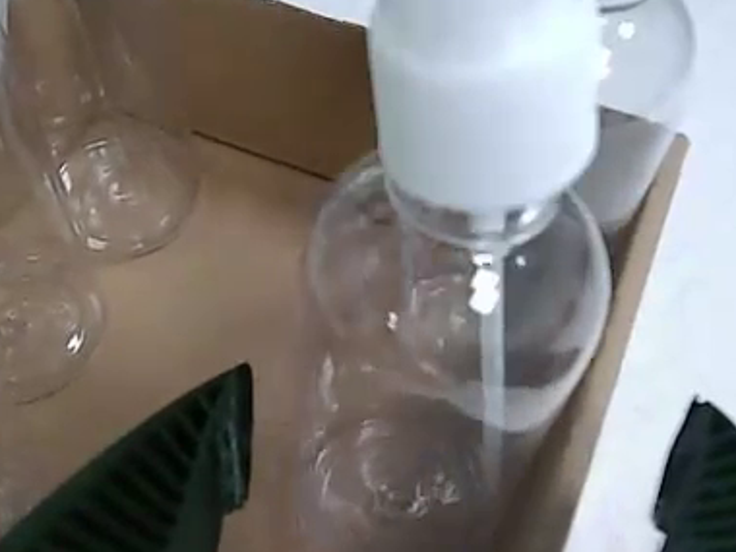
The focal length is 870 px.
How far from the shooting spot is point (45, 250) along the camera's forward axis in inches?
9.35

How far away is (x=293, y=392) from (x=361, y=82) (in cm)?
8.4

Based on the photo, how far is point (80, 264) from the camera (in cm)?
23.8

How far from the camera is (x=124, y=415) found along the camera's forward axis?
216 millimetres

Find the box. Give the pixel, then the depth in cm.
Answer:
(276, 53), 23.6 cm

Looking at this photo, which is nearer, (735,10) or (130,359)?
(130,359)

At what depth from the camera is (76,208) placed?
0.755 feet

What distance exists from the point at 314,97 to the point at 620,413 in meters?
0.12

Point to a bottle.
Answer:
[458,287]

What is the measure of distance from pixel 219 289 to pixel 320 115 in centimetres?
5.7

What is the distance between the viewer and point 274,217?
25.7 centimetres

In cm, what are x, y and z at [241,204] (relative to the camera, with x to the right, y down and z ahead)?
(-3.8, -2.1, 25.9)

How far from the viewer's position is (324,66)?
0.768ft

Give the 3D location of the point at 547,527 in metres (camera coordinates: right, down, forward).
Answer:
(0.028, 0.039, 0.136)

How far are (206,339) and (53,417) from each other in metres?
0.04

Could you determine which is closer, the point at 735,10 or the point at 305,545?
the point at 305,545

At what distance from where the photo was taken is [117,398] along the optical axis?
21.9cm

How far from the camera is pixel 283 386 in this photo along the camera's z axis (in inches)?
8.84
